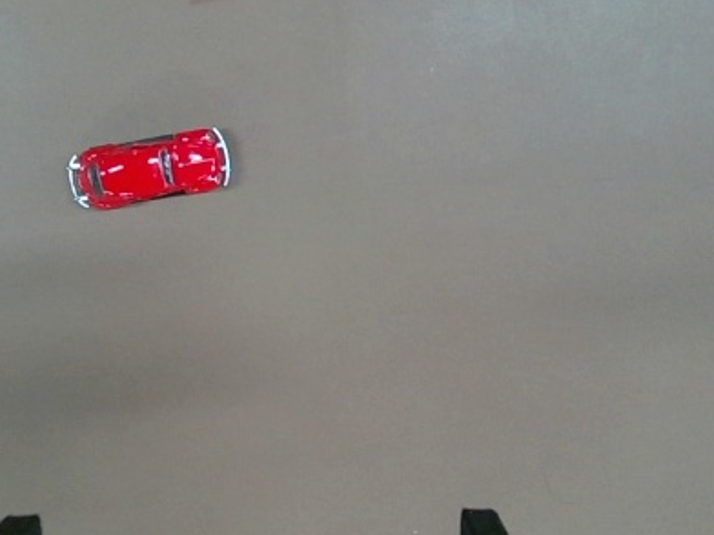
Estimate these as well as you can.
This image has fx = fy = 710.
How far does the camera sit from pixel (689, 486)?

about 0.631 m

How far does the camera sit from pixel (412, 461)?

about 0.599 m

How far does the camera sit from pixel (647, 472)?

about 0.623 m

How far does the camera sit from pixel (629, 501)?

about 0.628 m

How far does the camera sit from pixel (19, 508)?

about 0.572 m

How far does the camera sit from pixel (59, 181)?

about 0.517 m

